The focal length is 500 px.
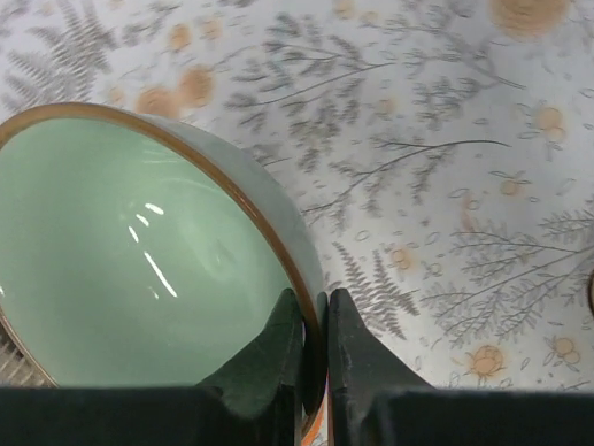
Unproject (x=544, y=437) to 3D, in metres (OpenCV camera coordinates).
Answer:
(0.016, 0.014, 0.030)

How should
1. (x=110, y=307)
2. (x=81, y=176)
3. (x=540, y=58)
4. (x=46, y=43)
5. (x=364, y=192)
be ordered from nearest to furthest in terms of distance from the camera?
(x=81, y=176)
(x=110, y=307)
(x=540, y=58)
(x=364, y=192)
(x=46, y=43)

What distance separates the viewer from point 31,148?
14.5cm

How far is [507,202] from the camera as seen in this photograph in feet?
0.932

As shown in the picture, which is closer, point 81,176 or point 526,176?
point 81,176

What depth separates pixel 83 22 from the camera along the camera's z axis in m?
0.403

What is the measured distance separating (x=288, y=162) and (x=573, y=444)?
1.038 feet

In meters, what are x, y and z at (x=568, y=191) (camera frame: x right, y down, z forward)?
(0.151, -0.018, 0.270)

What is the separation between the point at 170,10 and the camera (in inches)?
14.48

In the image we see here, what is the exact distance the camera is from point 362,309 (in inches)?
12.95

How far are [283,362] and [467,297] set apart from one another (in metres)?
0.237

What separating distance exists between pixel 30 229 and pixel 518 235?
9.70 inches

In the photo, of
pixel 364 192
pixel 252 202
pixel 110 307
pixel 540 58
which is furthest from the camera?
pixel 364 192

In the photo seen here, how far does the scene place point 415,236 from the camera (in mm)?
309

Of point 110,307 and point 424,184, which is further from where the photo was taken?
point 424,184

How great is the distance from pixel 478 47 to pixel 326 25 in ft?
0.315

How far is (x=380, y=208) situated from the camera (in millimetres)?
317

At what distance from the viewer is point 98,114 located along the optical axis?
126 mm

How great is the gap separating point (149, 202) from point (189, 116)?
21.6 centimetres

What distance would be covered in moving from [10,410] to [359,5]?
0.318 meters

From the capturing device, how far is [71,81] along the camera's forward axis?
0.415 meters

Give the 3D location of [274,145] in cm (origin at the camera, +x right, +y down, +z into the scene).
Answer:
(-1.5, -5.3, 34.4)

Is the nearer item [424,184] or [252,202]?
[252,202]
